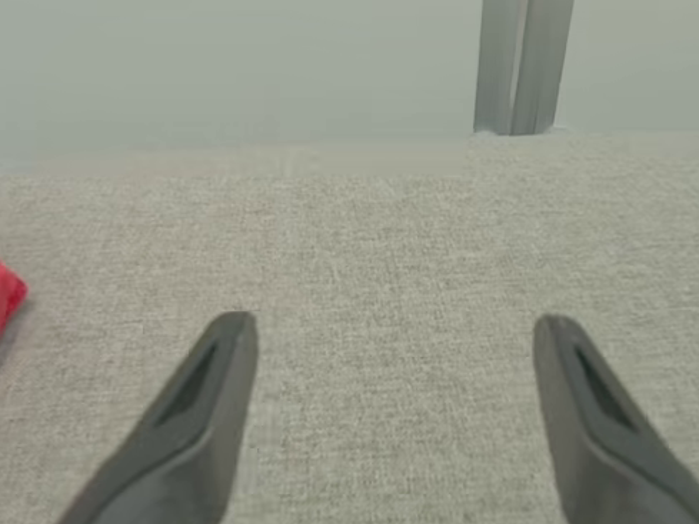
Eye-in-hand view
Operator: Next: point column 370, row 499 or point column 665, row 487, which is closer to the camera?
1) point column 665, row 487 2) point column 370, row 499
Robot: 1)
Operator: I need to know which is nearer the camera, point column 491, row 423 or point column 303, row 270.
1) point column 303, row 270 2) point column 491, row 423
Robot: 2)
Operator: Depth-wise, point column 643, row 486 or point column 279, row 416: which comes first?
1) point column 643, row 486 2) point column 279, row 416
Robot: 1)
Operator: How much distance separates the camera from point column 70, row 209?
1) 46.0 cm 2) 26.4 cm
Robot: 2)
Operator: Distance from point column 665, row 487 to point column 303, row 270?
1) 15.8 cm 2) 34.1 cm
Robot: 1)
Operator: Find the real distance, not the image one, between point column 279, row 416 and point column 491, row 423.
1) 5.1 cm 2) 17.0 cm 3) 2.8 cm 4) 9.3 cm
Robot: 1)
